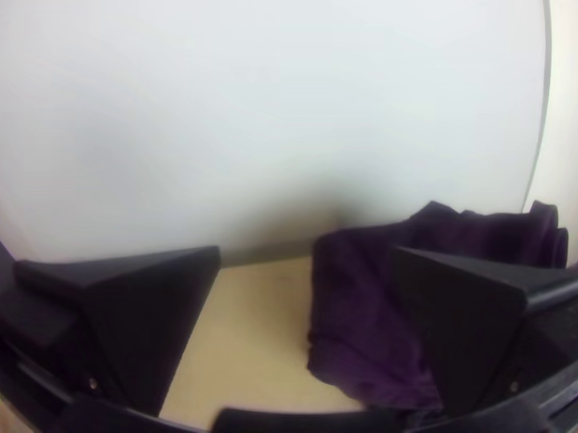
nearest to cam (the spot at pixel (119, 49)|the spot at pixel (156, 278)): The spot at pixel (156, 278)
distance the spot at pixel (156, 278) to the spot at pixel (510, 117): 626 millimeters
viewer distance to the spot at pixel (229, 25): 337 millimeters
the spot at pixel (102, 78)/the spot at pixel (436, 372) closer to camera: The spot at pixel (436, 372)
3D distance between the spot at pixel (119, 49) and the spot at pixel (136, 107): 120 millimeters
